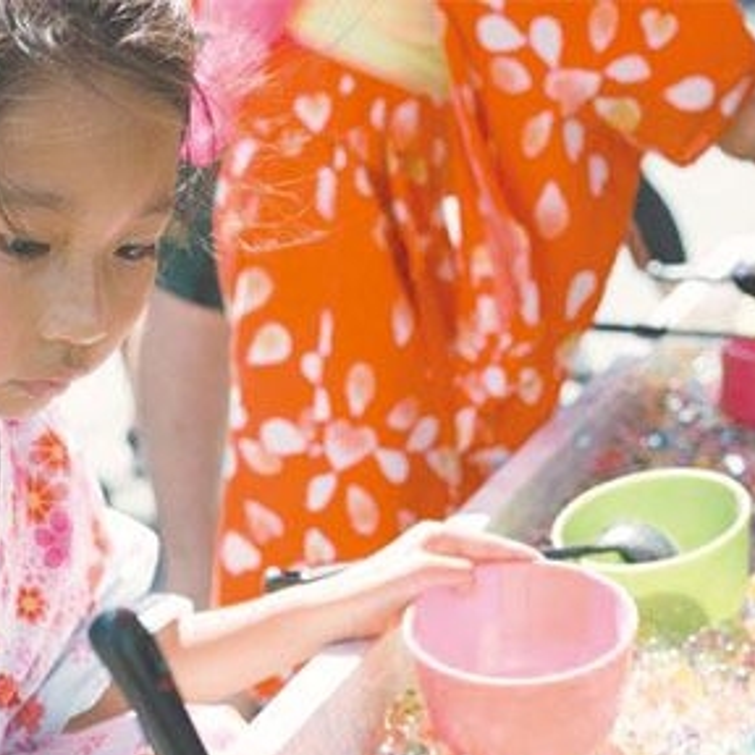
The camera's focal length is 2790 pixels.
(1) What's the distance to the spot at (116,82) from the camera position?
Solution: ~1.29 metres.
(2) I need the actual distance from the pink plastic bowl at (522,664) to the spot at (646,51), not the on-screen one.
Solution: ~0.45 metres.
(3) Measure the black ladle at (606,543) to the green plastic bowl at (688,528), straight line.
Solution: ~0.11 metres.
(4) Give me the depth of the black ladle at (606,543).
Solution: ~1.62 metres.
